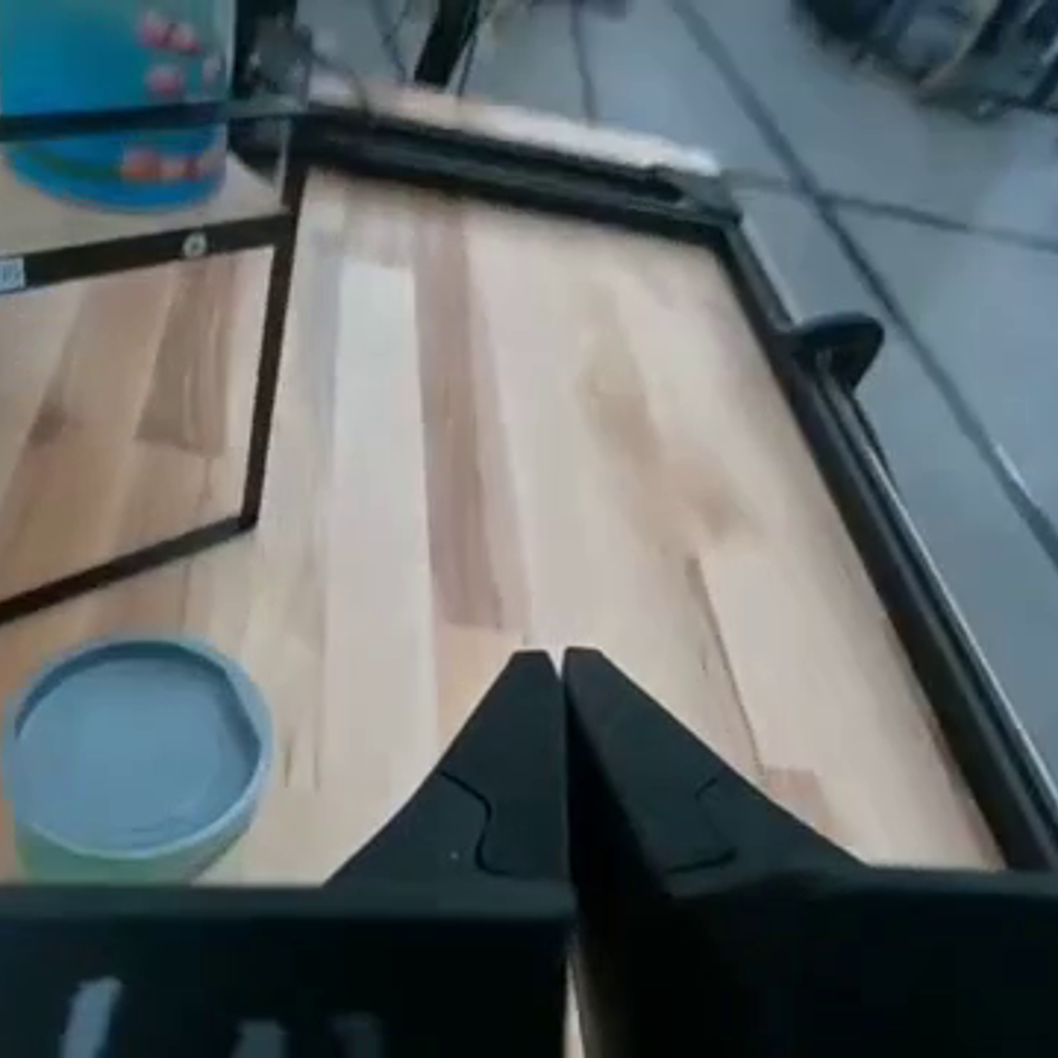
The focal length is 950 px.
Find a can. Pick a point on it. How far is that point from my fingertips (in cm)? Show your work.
Where the fingertips would meet: pixel (552, 693), depth ≈ 10.9 cm
Can: pixel (136, 756), depth ≈ 23.7 cm
Forward = object depth - fingertip depth = 23.7 - 10.9 = 12.8 cm
Right of the fingertips ≈ -9.2 cm
Down from the fingertips ≈ 3.8 cm
Distance = √(forward² + right² + down²) = √(12.8² + (-9.2)² + 3.8²) = 16.2 cm
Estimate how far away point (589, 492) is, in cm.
47.6
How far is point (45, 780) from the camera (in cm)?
22.6
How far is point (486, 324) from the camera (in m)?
0.561
